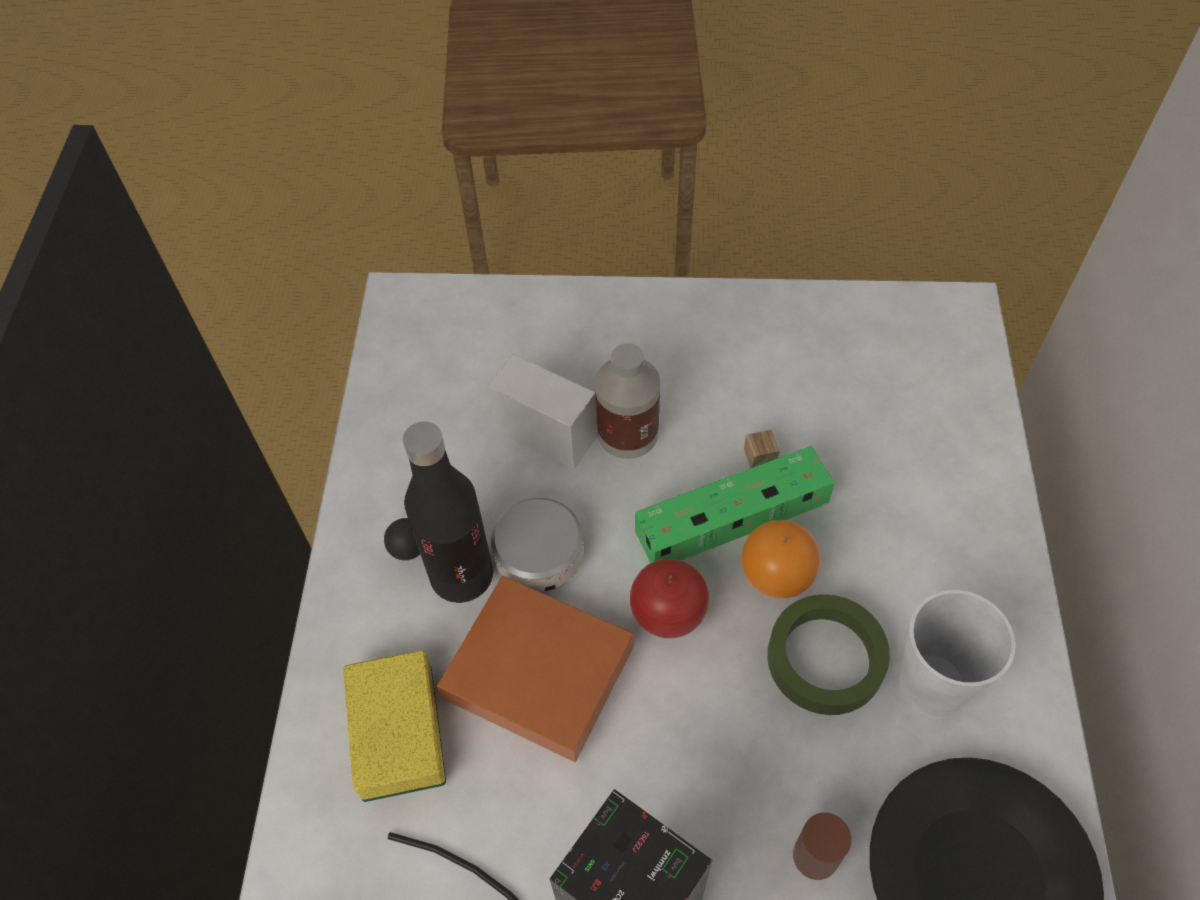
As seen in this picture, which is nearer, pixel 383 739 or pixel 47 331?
pixel 383 739

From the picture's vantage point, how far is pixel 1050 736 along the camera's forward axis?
0.948 metres

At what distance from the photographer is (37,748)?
1029 mm

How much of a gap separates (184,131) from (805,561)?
2092mm

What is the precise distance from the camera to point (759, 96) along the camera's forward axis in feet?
8.381

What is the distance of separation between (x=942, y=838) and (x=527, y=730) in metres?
0.348

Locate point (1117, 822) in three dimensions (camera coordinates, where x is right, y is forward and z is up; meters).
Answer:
(0.503, 1.084, -0.362)

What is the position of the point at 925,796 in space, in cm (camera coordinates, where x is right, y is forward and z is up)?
(26.6, 91.1, -28.3)

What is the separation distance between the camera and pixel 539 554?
3.329 feet

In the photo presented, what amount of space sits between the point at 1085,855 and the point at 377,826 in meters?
0.567

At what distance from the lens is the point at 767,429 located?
3.689ft

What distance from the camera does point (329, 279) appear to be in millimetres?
2285

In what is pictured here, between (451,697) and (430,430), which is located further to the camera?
(451,697)

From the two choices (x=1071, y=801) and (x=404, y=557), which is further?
(x=404, y=557)

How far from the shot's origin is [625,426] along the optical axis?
1061 millimetres

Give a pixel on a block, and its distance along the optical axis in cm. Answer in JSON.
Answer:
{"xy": [760, 448], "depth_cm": 108.1}

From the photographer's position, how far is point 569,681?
0.952m

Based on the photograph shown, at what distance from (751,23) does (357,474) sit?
6.569 ft

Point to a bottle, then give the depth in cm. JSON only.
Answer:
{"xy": [445, 518], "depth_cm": 90.6}
